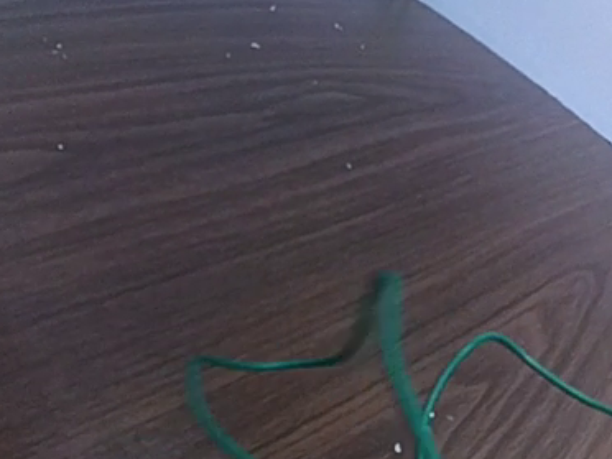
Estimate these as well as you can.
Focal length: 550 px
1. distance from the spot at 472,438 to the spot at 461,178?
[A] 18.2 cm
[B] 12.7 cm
A
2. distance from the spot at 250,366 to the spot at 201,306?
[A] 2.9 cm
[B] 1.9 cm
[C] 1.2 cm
A
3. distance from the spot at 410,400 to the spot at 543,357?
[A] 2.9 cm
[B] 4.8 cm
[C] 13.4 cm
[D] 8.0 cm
D
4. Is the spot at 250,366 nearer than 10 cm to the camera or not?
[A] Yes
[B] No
B
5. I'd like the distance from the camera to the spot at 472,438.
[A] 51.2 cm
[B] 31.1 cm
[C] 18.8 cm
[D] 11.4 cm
C
